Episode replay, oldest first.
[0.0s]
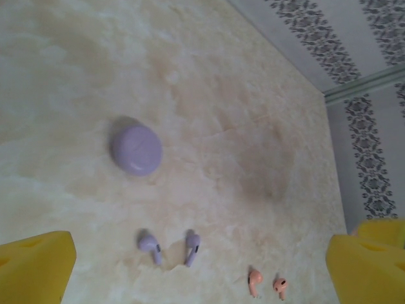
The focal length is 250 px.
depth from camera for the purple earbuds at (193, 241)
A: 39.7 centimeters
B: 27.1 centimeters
B

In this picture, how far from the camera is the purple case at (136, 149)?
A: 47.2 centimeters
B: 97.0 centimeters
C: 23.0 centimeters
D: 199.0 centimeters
C

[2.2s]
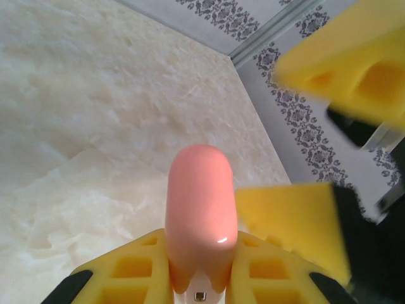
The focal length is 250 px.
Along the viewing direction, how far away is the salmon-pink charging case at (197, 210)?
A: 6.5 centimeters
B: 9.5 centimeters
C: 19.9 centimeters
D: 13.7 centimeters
A

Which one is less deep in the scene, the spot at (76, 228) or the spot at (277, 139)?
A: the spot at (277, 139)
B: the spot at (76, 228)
B

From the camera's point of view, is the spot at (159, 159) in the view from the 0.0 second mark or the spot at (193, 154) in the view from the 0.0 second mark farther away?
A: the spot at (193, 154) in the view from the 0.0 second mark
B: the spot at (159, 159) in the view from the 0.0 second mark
A

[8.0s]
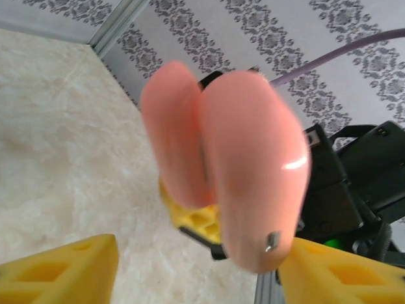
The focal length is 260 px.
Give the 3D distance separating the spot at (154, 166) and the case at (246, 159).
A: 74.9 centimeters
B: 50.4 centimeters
B

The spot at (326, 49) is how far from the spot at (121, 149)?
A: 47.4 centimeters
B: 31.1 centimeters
A

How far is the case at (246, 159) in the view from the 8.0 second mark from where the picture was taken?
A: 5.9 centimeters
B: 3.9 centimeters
A

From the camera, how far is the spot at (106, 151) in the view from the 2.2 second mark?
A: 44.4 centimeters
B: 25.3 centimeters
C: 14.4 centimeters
B

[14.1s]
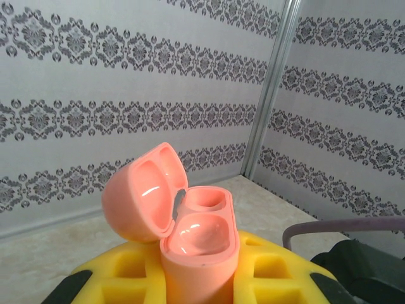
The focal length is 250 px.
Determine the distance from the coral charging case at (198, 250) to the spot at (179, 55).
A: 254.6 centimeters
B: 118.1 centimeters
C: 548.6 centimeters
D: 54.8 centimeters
D

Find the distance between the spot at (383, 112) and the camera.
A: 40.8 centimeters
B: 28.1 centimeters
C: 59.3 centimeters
C

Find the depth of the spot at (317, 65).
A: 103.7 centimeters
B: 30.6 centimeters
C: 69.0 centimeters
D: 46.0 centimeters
C

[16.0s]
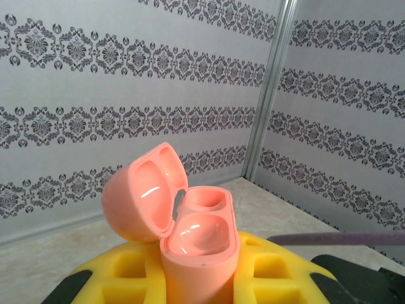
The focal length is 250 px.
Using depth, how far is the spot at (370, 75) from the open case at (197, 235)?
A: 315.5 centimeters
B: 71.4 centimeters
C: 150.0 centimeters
B

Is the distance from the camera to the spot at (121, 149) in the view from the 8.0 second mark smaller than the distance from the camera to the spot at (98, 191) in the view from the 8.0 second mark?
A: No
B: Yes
A

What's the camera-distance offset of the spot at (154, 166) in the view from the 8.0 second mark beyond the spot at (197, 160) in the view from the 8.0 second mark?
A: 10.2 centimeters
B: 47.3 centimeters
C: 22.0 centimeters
B

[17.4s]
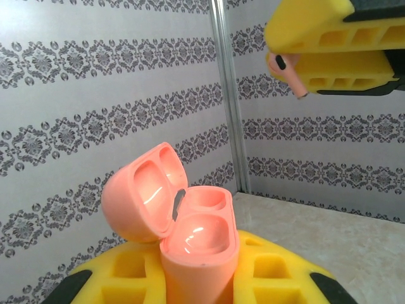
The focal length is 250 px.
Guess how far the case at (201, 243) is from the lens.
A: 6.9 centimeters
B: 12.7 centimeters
A

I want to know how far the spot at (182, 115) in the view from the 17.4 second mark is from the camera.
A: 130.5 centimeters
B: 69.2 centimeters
B

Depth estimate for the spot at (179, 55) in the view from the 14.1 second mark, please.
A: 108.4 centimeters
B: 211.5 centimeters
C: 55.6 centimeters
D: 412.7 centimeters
C

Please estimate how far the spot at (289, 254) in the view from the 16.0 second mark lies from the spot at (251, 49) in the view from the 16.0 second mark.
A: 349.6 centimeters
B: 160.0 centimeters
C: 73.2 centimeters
C

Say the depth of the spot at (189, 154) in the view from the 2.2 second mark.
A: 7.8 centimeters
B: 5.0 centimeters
A

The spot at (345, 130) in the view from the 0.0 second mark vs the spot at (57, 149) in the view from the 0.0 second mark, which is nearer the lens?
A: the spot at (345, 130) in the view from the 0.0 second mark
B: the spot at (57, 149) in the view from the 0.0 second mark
B

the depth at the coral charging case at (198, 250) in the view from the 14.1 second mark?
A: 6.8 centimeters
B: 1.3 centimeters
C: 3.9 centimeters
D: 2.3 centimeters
A

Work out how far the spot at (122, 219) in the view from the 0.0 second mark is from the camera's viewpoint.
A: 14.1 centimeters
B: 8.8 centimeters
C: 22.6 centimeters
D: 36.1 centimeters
C

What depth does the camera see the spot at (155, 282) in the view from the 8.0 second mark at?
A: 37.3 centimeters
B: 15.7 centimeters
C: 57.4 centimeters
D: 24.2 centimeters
A

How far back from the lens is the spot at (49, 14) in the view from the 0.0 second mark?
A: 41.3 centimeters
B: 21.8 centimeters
B

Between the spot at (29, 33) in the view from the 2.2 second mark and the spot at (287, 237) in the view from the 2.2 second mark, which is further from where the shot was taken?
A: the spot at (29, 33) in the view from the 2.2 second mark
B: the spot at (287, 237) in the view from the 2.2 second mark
A

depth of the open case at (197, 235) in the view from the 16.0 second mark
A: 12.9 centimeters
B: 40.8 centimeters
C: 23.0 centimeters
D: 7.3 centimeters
D

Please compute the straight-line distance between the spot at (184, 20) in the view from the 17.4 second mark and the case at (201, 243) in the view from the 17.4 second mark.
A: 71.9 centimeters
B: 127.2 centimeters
A

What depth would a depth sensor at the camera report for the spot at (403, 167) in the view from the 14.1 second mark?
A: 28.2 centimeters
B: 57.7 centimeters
B

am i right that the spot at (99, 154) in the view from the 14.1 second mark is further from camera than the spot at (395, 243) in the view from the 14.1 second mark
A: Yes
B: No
B

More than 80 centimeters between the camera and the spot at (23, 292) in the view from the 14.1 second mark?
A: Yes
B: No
B

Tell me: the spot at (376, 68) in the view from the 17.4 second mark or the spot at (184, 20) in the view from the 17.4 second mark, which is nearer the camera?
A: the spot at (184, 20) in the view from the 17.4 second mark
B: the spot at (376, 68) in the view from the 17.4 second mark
B

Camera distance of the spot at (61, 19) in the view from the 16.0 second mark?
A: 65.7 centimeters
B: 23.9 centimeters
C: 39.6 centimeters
C

